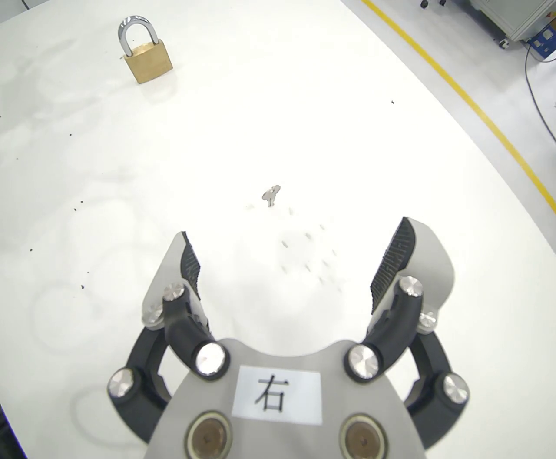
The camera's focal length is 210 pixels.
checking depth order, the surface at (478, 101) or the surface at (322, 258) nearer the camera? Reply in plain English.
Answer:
The closer one is the surface at (322, 258).
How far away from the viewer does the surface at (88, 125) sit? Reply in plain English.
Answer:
215 millimeters or so.
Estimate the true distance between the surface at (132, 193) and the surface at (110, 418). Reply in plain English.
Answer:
About 201 millimeters.
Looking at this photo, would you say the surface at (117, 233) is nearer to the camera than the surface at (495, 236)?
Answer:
Yes.
